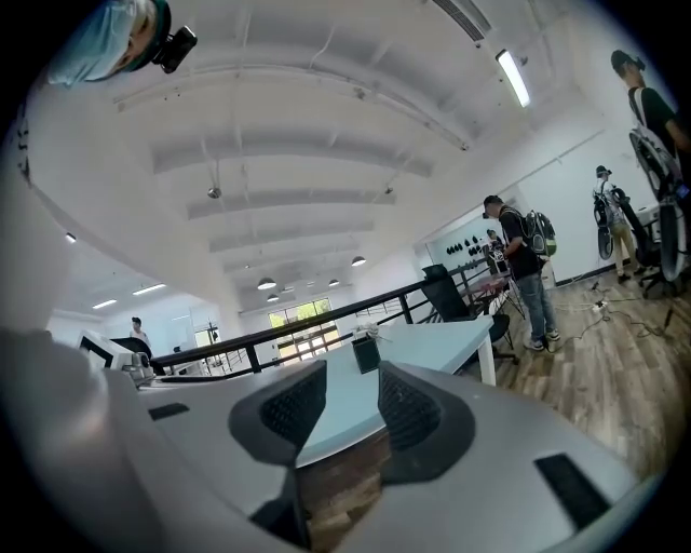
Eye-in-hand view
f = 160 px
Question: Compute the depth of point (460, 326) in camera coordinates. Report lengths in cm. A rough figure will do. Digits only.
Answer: 73

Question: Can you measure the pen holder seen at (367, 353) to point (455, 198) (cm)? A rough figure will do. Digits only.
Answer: 490

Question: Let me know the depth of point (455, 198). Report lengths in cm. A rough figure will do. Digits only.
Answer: 372

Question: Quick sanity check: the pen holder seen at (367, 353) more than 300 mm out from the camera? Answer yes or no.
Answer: Yes

